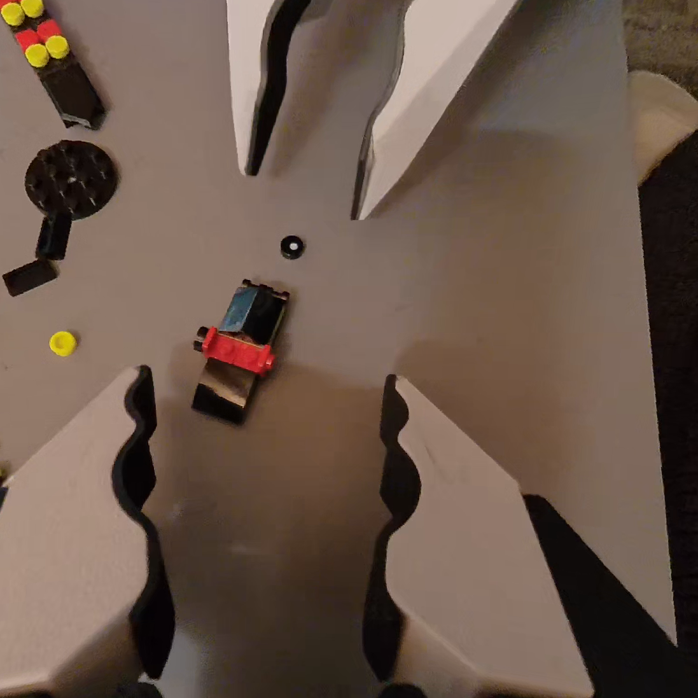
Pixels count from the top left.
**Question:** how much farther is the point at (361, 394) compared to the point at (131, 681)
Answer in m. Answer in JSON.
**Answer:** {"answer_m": 0.105}

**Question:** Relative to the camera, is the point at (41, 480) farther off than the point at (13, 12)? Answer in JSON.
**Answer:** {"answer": false}

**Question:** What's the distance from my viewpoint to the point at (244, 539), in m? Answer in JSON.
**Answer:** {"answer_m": 0.141}

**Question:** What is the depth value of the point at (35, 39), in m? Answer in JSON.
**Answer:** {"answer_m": 0.197}

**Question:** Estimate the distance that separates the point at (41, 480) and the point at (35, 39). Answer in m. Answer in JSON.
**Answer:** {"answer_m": 0.190}

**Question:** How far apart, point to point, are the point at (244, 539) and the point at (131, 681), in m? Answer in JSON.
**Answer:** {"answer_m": 0.082}

